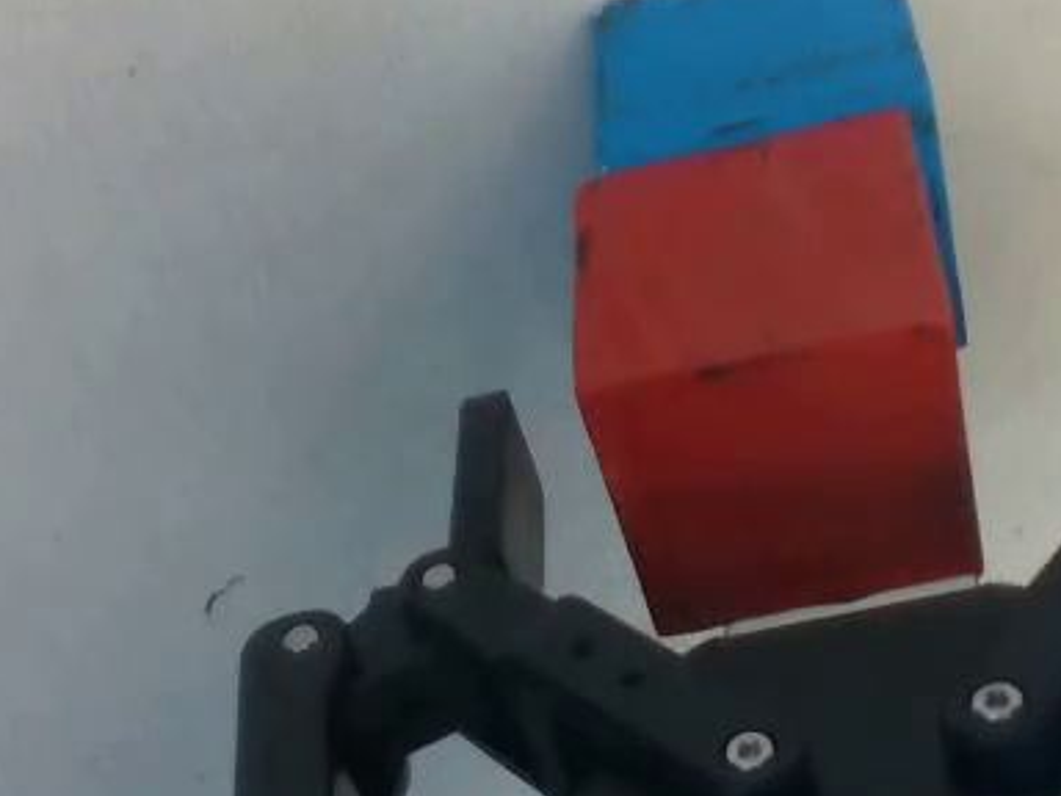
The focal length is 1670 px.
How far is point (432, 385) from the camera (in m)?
0.340
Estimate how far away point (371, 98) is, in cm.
29.4
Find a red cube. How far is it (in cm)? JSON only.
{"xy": [772, 404], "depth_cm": 20.2}
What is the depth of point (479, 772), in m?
0.430
